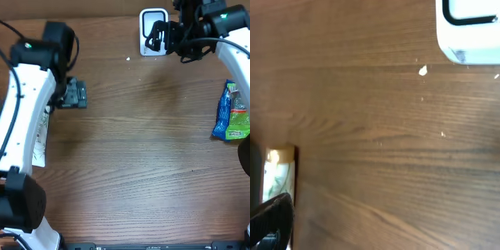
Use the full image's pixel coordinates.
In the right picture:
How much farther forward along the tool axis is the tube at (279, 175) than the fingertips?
about 24.2 cm

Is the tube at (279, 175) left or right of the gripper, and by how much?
left: 21.3 cm

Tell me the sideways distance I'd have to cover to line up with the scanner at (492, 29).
right: 7.6 cm

